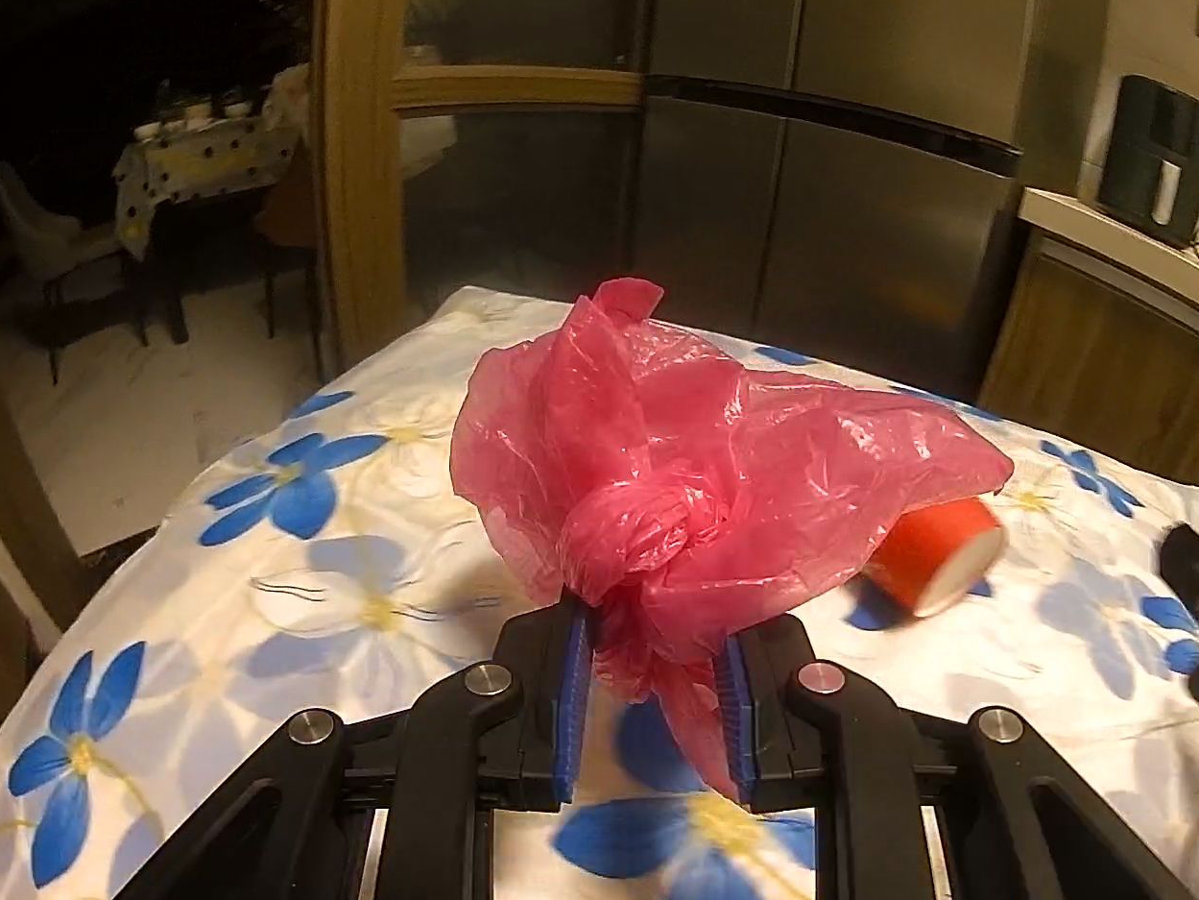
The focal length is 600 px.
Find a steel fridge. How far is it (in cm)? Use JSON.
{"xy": [850, 133], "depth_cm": 76.5}
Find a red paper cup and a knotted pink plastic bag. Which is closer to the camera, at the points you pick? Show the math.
Red paper cup: at (936, 560), depth ~ 20.4 cm
Knotted pink plastic bag: at (686, 469), depth ~ 10.0 cm
Depths: 10.0 < 20.4
Closer: knotted pink plastic bag
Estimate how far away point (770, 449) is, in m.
0.100
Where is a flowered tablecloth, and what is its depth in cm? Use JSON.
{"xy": [274, 565], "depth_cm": 20.3}
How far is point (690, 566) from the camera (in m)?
0.092
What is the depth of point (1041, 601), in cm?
23.5
